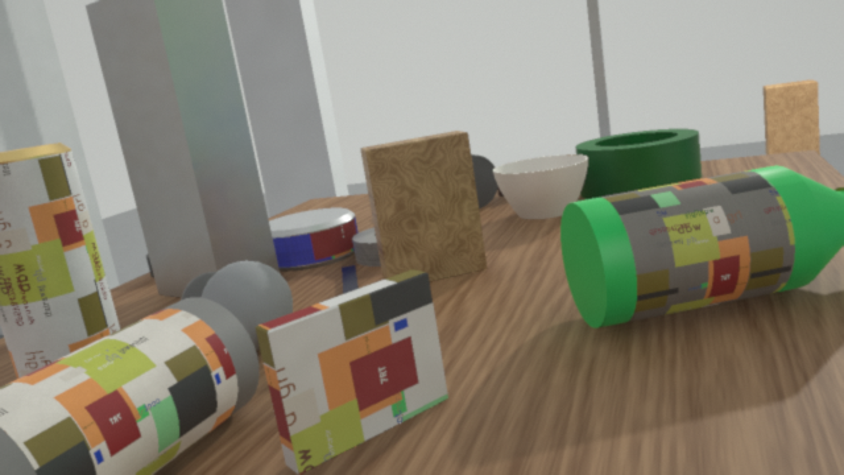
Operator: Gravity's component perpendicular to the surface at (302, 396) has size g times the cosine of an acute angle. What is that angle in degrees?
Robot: 90
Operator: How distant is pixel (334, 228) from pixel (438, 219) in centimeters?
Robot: 12.6
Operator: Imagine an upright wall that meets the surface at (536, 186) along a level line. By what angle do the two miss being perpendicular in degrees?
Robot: 72
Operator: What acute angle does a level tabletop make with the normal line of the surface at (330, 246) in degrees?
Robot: 0
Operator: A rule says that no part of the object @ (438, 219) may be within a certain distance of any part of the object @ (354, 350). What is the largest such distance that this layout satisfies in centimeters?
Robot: 16.8
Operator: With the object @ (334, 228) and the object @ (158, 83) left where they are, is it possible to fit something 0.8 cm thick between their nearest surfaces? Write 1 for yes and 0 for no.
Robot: 1
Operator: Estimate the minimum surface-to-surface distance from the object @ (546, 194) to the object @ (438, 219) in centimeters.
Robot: 10.6
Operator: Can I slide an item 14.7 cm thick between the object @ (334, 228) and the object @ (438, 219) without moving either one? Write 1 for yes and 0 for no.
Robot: 0
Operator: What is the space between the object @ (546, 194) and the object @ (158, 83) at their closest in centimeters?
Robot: 20.3
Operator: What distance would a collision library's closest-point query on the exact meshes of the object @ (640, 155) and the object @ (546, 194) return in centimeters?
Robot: 0.9
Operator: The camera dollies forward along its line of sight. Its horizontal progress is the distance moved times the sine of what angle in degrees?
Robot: 77
